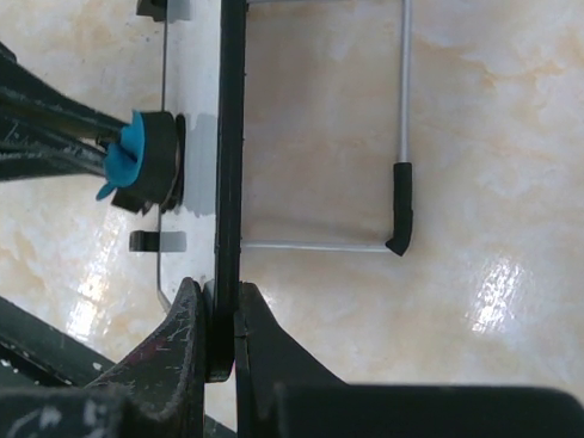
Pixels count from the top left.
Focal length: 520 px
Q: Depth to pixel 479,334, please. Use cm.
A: 28.8
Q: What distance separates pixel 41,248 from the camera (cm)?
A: 36.4
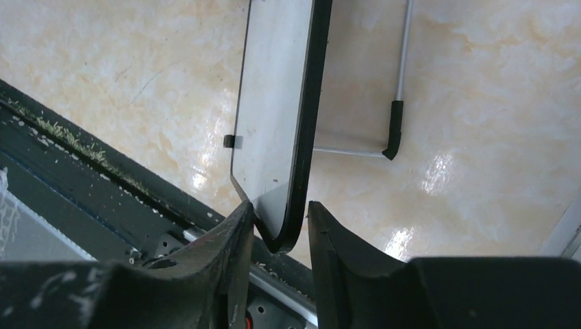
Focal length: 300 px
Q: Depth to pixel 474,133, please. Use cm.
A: 24.7
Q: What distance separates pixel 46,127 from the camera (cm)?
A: 46.0
